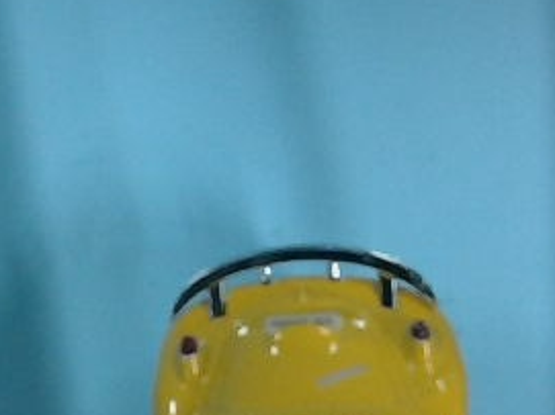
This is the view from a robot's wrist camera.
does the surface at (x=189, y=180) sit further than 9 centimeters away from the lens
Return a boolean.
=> True
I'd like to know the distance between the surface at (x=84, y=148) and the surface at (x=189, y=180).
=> Approx. 2.0 centimeters
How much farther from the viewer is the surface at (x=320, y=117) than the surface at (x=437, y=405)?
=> Approx. 3.5 centimeters
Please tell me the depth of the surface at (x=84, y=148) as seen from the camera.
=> Approx. 17.8 centimeters
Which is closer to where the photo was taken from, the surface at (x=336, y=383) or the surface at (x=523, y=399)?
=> The surface at (x=336, y=383)
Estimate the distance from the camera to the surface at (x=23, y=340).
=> Approx. 18.5 centimeters
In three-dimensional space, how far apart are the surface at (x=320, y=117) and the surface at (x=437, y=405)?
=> Approx. 6.1 centimeters
